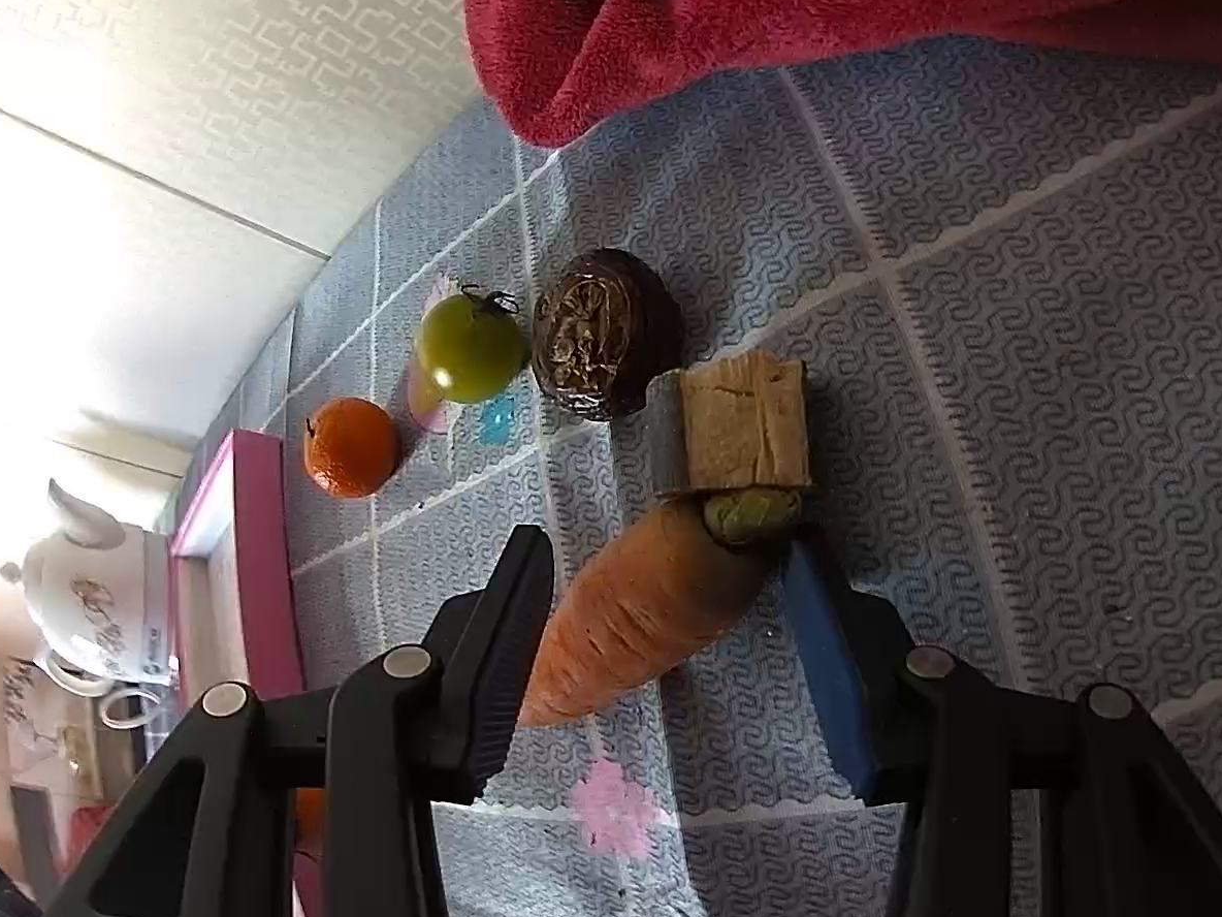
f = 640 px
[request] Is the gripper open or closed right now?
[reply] The gripper is open, with its two fingers spread apart.
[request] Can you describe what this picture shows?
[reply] A black two-fingered gripper reaches over a table with a patterned grey-blue cloth, where some produce and a small block lie near a red fabric and a pink-edged box or tray.
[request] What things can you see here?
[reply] I can see a carrot, a small tan block, a dark round wrinkled item, a green tomato, a small orange citrus fruit, a red cloth, a pink box or tray and a white teapot.
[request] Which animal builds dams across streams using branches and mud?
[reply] Beavers build dams from branches and mud.
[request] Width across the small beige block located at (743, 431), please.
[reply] approximately 31 mm
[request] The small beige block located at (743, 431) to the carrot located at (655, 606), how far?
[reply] approximately 37 mm
